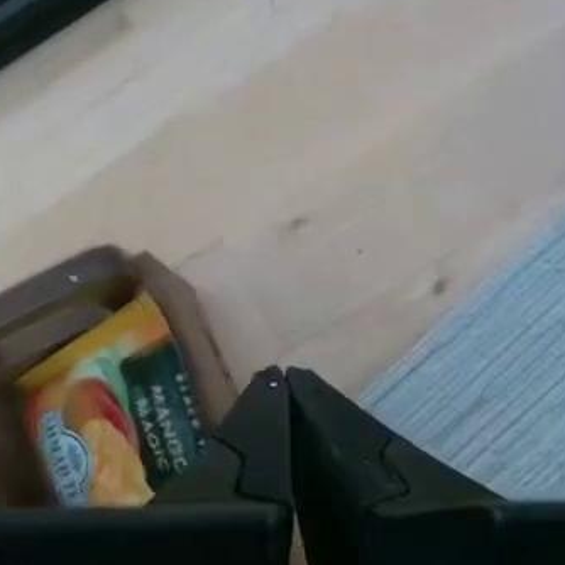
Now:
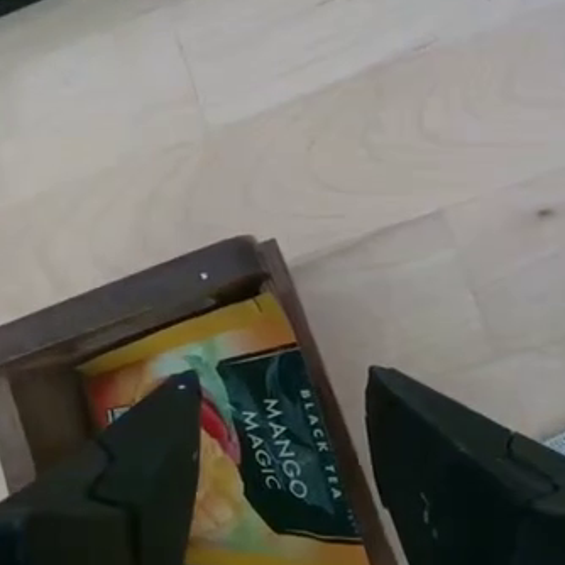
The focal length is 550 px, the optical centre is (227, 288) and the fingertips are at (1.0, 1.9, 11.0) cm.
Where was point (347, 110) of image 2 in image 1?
[133, 175]
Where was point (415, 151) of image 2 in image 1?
[190, 194]
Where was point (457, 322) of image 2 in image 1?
[250, 327]
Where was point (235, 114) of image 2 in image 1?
[50, 197]
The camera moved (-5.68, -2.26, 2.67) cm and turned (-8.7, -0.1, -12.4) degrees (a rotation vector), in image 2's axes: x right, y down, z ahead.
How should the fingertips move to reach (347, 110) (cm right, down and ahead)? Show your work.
In image 1: (133, 175)
Lens distortion: small
Without the rotation = (133, 175) rotated by (8.7, 0.1, 12.4) degrees = (167, 66)
Parallax in x = 167 - 347 = -180 px
Pixels from centre = 167 - 227 = -60 px
Depth = (focal length * move right - pixels from centre * move ahead) / parallax = (550 * (-5.68) - (-60) * 2.67) / (-180) = (-3124 - (-160.2)) / (-180) = -2963.8 / (-180) = 16.5 cm
Right of the camera = (x - centre x) * depth / focal length = (347 - 227) * 16.5 / 550 = 3.6 cm
Down from the camera = (y - centre y) * depth / focal length = (110 - 288) * 16.5 / 550 = -5.3 cm
Offset = (right, down, depth) - fingertips = (3.6, -5.3, 16.5) - (1.0, 1.9, 11.0) = (2.6, -7.2, 5.5) cm
Between the fingers? no
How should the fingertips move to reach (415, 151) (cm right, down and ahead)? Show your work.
In image 1: (190, 194)
Lens distortion: small
Without the rotation = (190, 194) rotated by (8.7, 0.1, 12.4) degrees = (221, 100)
Parallax in x = 221 - 415 = -194 px
Pixels from centre = 221 - 227 = -6 px
Depth = (focal length * move right - pixels from centre * move ahead) / parallax = (550 * (-5.68) - (-6) * 2.67) / (-194) = (-3124 - (-16.02)) / (-194) = -3107.98 / (-194) = 16.0 cm
Right of the camera = (x - centre x) * depth / focal length = (415 - 227) * 16.0 / 550 = 5.5 cm
Down from the camera = (y - centre y) * depth / focal length = (151 - 288) * 16.0 / 550 = -4.0 cm
Offset = (right, down, depth) - fingertips = (5.5, -4.0, 16.0) - (1.0, 1.9, 11.0) = (4.5, -5.9, 5.0) cm
Between the fingers? no
